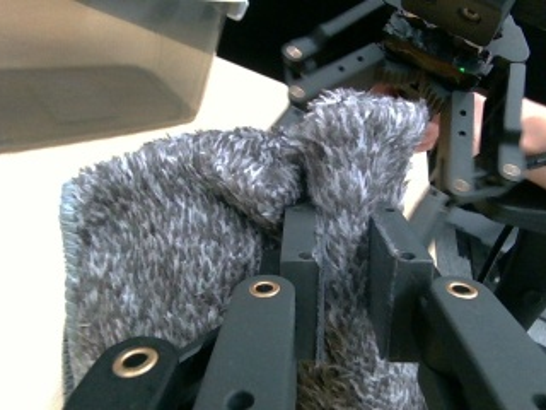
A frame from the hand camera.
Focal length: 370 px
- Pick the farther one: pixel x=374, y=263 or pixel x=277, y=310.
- Pixel x=374, y=263
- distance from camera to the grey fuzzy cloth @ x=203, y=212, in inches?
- About 4.3 in
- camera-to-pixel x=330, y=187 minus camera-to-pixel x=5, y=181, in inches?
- About -6.4 in
